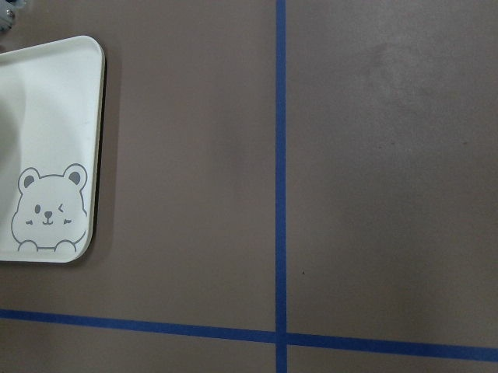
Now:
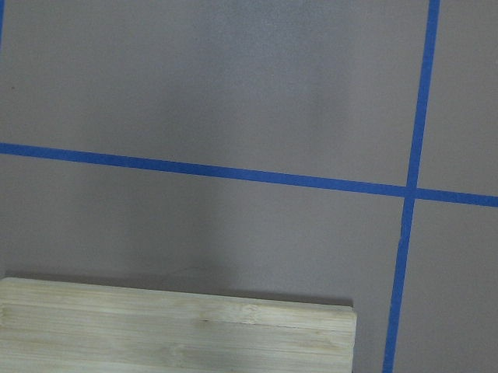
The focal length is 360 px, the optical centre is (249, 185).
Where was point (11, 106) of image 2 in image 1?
[301, 292]
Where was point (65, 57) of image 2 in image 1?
[353, 235]
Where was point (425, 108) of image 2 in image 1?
out of view
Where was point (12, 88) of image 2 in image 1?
[301, 272]
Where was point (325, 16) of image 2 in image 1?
out of view
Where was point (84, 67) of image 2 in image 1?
[375, 243]
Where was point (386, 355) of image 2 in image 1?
out of view
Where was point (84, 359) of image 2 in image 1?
out of view
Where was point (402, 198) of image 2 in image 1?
out of view
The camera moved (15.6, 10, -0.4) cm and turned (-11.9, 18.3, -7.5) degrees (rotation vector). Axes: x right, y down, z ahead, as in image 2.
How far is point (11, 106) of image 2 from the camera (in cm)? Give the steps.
In image 1: (301, 292)
Lens distortion: small
Corrected for the turn = (301, 292) rotated by (11.9, -18.3, 7.5) degrees = (176, 213)
Shift in x = 176 - 11 = 165 px
Pixels from centre = 176 - 249 = -73 px
Depth = (focal length * move right - pixels from centre * move ahead) / shift = (360 * 15.6 - (-73) * (-0.4)) / 165 = (5616 - 29.2) / 165 = 5586.8 / 165 = 33.9 cm
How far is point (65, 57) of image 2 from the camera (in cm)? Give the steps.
In image 1: (353, 235)
Lens distortion: small
Corrected for the turn = (353, 235) rotated by (11.9, -18.3, 7.5) degrees = (233, 164)
Shift in x = 233 - 65 = 168 px
Pixels from centre = 233 - 249 = -16 px
Depth = (focal length * move right - pixels from centre * move ahead) / shift = (360 * 15.6 - (-16) * (-0.4)) / 168 = (5616 - 6.4) / 168 = 5609.6 / 168 = 33.4 cm
